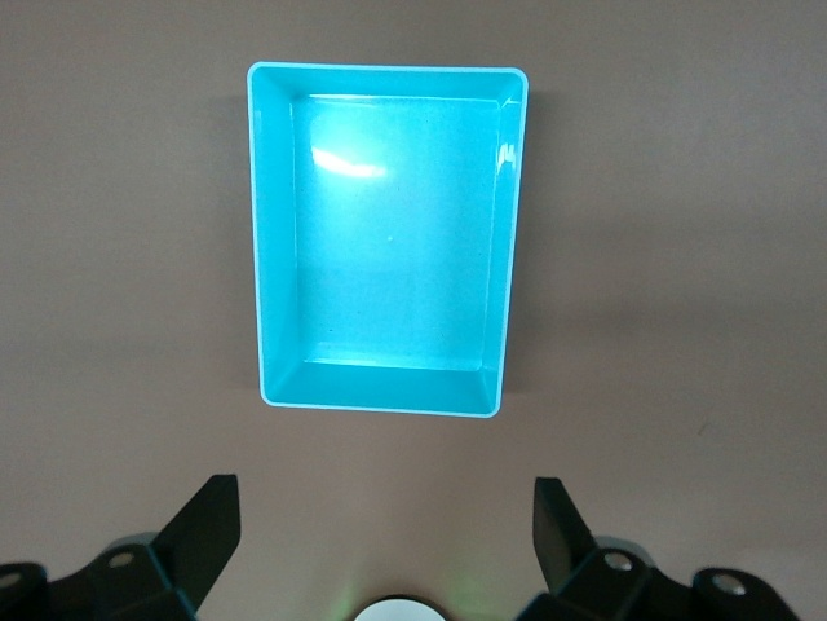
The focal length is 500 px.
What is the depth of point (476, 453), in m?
0.625
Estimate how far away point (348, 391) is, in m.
0.539
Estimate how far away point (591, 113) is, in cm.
51.8
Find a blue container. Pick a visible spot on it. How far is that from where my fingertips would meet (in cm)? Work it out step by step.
Where the fingertips would meet: at (386, 505), depth ≈ 16.4 cm
Blue container: at (385, 167), depth ≈ 54.1 cm
Ahead = object depth - fingertip depth = 54.1 - 16.4 = 37.7 cm
Right of the fingertips ≈ -2.4 cm
Down from the fingertips ≈ -22.2 cm
Total distance = √(ahead² + right² + down²) = √(37.7² + (-2.4)² + (-22.2)²) = 43.8 cm
